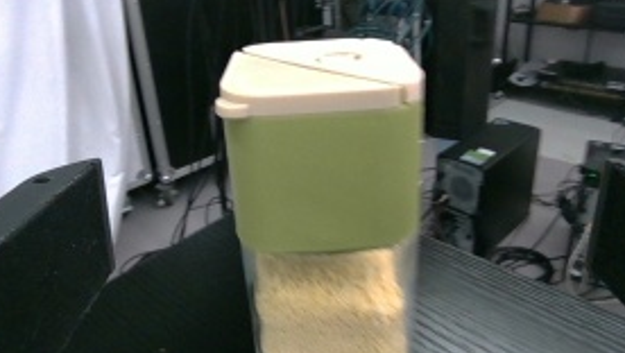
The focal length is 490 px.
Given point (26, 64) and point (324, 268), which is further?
point (26, 64)

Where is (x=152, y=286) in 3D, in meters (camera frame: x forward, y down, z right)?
(0.588, 0.129, -0.190)

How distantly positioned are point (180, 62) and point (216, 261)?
140.6 cm

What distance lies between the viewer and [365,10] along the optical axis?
2.23m

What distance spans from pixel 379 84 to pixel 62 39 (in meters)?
1.54

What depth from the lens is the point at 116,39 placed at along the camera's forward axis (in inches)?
61.50

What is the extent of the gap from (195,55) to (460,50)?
3.830ft

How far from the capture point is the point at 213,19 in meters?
1.90

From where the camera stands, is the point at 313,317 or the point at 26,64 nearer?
the point at 313,317

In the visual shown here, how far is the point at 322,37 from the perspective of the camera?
2084mm

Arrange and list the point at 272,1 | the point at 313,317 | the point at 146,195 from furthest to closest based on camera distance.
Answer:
the point at 146,195 > the point at 272,1 > the point at 313,317

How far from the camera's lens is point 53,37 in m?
1.41

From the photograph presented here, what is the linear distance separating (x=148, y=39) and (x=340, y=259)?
1.76 m

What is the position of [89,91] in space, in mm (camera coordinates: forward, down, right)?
(1547, -273, -717)

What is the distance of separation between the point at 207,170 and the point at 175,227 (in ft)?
1.15

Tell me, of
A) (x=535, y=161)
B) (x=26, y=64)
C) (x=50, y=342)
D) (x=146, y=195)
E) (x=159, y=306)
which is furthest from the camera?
(x=146, y=195)

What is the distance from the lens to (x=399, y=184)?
15.0 cm

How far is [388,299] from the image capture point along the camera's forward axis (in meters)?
0.17

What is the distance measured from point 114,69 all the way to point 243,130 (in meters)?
1.61

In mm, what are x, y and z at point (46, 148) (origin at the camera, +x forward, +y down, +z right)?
(1485, -88, -817)

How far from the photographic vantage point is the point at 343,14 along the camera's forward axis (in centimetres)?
241.4

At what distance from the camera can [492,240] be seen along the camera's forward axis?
166.4cm

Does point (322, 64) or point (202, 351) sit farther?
point (202, 351)
